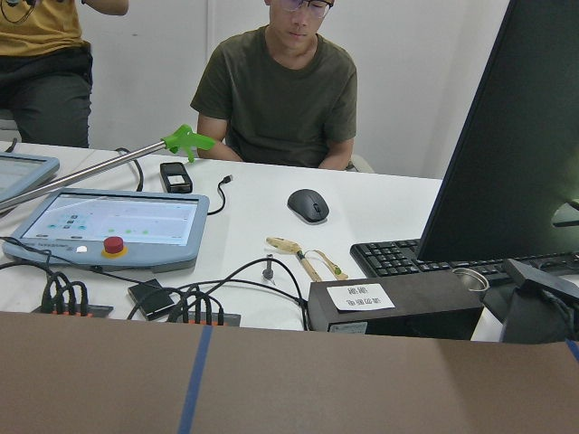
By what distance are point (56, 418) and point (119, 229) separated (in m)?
0.412

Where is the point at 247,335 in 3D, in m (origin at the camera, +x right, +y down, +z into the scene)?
(-0.045, 0.124, 0.432)

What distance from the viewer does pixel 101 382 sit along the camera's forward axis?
1.206ft

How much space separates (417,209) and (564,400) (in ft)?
1.925

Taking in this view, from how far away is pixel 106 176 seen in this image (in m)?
0.931

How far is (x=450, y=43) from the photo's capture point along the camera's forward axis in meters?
2.134

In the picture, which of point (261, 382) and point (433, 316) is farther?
point (433, 316)

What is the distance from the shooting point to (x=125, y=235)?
696mm

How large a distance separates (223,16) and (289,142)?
3.635ft

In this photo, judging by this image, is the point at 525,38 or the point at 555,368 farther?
the point at 555,368

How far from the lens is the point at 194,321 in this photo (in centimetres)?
55.1

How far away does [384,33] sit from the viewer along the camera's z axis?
2103mm

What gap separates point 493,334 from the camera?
2.042 ft

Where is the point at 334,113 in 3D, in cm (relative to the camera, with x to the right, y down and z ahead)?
(12.8, -30.1, 123.1)

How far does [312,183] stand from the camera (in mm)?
1019

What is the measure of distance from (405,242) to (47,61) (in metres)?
1.204

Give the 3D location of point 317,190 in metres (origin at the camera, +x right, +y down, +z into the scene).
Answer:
(0.065, -0.060, 0.987)

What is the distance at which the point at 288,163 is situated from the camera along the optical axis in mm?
1320

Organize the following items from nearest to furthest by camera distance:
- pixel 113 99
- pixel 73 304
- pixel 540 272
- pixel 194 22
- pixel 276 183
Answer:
pixel 73 304 < pixel 540 272 < pixel 276 183 < pixel 194 22 < pixel 113 99

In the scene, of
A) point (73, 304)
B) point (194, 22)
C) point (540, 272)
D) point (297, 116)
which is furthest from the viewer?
point (194, 22)

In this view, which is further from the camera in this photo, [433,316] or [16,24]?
[16,24]

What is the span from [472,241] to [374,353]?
205 mm

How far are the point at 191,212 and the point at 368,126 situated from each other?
175.4 centimetres
